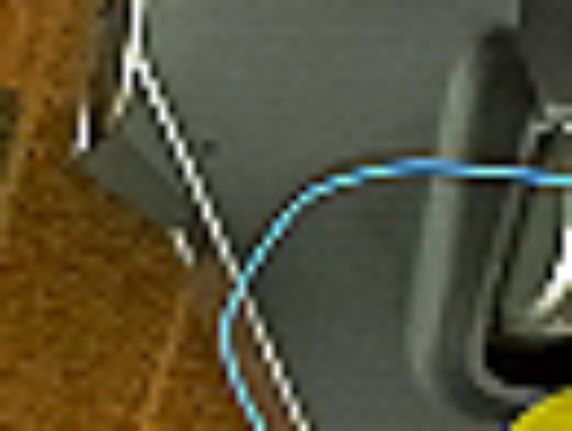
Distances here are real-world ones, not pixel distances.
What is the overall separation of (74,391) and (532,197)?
1.726 ft

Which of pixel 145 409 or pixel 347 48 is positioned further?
pixel 145 409

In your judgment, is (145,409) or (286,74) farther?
(145,409)

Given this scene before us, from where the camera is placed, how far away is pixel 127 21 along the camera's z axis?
439mm

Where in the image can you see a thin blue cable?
(250, 259)

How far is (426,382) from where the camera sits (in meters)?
0.481

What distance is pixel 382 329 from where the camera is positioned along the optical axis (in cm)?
47.6

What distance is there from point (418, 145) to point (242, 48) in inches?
4.50

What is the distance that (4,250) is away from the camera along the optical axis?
2.448 feet

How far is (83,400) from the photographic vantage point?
80.0cm

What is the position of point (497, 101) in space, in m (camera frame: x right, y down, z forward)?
(0.124, -0.067, 0.458)

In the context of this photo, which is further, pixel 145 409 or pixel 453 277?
pixel 145 409

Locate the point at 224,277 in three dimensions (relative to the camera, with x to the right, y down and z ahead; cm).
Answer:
(-3.5, 3.7, 47.8)

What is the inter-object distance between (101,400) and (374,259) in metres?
0.435

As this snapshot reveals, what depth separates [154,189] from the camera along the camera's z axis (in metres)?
0.508

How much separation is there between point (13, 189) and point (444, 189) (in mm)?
426

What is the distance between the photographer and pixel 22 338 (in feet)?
2.530

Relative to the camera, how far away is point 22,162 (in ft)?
2.396
